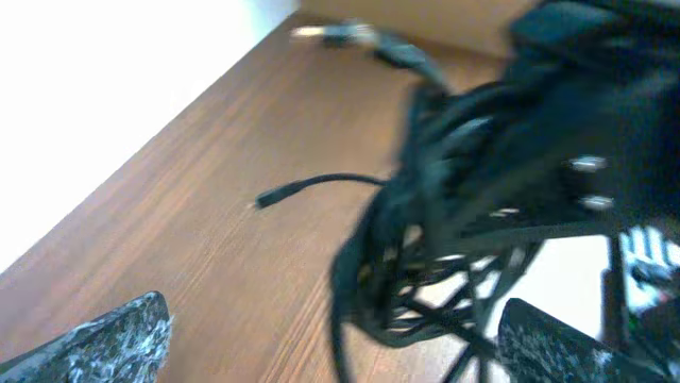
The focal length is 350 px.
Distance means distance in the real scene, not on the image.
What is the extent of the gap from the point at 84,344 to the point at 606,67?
0.484 feet

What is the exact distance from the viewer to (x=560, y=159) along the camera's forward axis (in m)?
0.105

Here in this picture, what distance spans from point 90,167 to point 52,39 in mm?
183

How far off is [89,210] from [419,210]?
1.888 ft

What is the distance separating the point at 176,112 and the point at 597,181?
680 millimetres

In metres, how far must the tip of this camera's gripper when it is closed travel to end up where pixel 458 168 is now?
0.064

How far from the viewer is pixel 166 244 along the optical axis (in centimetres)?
48.1

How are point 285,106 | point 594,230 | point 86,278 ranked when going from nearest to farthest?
point 594,230 < point 86,278 < point 285,106

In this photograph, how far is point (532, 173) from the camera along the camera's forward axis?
110 millimetres

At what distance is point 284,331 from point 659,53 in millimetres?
406

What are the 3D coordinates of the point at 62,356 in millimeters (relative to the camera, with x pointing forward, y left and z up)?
(60, 49, -29)

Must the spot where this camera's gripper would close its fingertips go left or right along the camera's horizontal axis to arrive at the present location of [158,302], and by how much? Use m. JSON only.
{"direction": "left", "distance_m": 0.046}

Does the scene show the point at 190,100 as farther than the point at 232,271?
Yes

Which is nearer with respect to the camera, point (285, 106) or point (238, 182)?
point (238, 182)

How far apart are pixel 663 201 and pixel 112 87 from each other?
0.622 metres

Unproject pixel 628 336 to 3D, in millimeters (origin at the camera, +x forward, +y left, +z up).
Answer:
(388, -327, -164)

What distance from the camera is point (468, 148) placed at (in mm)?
117

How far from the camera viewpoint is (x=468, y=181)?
0.119m

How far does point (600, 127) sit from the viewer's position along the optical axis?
96mm

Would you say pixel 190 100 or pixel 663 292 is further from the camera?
pixel 190 100

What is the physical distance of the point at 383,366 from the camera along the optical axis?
38.7 cm

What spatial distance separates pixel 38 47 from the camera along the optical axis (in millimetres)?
412

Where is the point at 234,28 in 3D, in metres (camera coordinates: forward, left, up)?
(0.715, 0.222, 0.341)

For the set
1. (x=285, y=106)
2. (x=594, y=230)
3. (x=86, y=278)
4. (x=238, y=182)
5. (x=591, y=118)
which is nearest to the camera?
(x=591, y=118)

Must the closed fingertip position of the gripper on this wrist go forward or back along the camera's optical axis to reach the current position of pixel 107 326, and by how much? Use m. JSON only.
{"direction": "back", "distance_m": 0.023}

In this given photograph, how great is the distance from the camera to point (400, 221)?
0.104 meters

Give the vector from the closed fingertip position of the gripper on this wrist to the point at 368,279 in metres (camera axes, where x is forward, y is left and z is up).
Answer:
(0.012, -0.010, 0.007)
